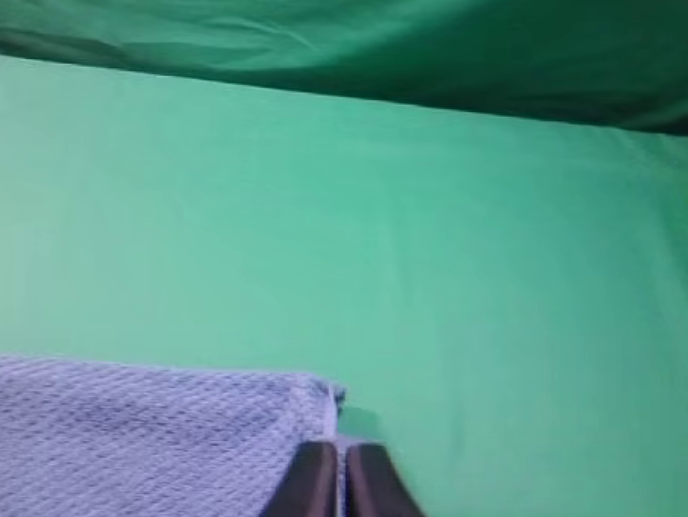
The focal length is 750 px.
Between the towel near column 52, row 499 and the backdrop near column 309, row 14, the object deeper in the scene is the backdrop.
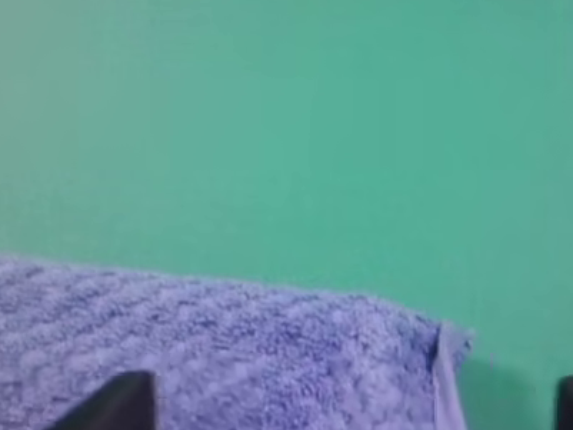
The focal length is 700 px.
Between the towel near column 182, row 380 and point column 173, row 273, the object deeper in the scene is point column 173, row 273.
